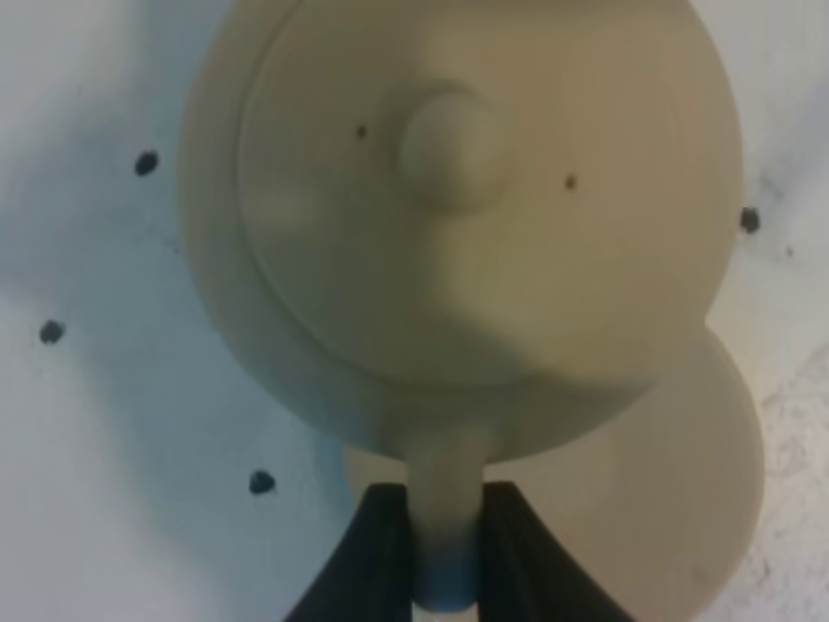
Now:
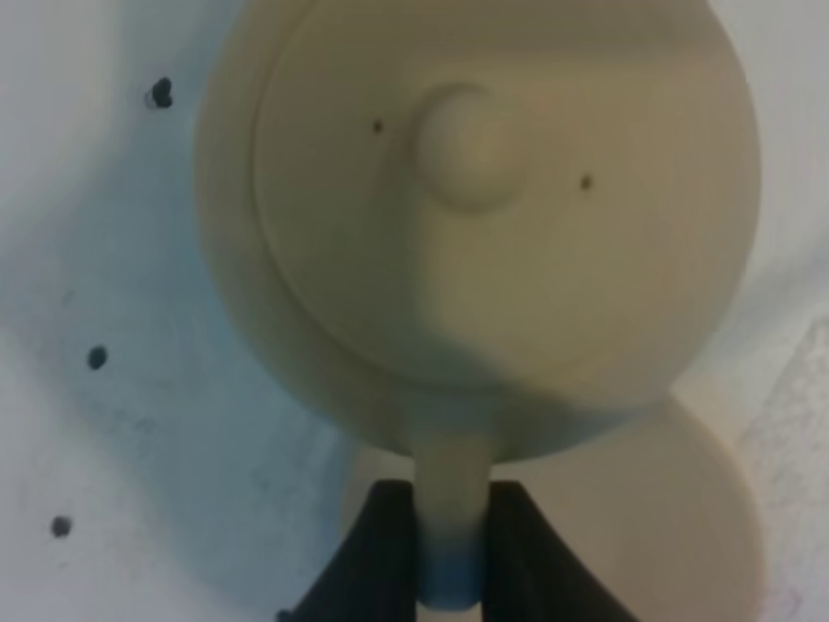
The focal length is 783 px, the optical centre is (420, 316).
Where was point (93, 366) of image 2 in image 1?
[137, 170]
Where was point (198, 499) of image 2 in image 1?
[206, 333]
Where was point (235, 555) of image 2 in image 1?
[227, 398]
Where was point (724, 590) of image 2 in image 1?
[707, 541]
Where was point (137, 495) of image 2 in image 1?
[143, 314]
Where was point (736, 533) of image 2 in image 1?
[734, 489]
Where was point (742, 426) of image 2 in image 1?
[768, 390]
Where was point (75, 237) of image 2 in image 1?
[158, 33]
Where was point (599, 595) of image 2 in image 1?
on the gripper
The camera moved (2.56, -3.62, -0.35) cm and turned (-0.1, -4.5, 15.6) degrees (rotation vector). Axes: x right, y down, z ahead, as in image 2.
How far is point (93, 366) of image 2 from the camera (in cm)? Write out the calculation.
In image 1: (137, 170)
Lens distortion: small
Corrected for the turn = (137, 170) rotated by (0.1, 4.5, -15.6) degrees = (176, 244)
Disparity in y = 244 - 366 = -122 px
Pixels from centre = 244 - 316 = -72 px
Depth = (focal length * move down - pixels from centre * move ahead) / disparity = (783 * (-3.62) - (-72) * (-0.35)) / (-122) = (-2834.46 - 25.2) / (-122) = -2859.66 / (-122) = 23.4 cm
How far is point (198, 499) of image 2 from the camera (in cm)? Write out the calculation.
In image 1: (206, 333)
Lens distortion: small
Corrected for the turn = (206, 333) rotated by (0.1, 4.5, -15.6) degrees = (282, 379)
Disparity in y = 379 - 499 = -120 px
Pixels from centre = 379 - 316 = 63 px
Depth = (focal length * move down - pixels from centre * move ahead) / disparity = (783 * (-3.62) - 63 * (-0.35)) / (-120) = (-2834.46 - (-22.05)) / (-120) = -2812.41 / (-120) = 23.4 cm
